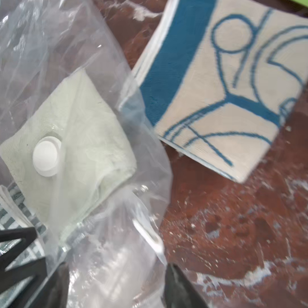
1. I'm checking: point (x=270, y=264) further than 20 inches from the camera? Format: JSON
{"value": false}
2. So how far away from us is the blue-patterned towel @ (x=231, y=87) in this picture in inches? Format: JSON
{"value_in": 10.1}
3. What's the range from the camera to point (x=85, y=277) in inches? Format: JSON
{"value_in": 10.3}
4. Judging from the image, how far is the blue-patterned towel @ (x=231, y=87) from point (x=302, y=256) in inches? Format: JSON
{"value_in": 7.9}
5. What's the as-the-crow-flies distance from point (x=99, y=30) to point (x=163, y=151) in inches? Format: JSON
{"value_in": 8.6}
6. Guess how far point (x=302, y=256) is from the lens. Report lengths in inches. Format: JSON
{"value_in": 10.0}
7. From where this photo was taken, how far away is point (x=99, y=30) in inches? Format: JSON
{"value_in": 12.4}
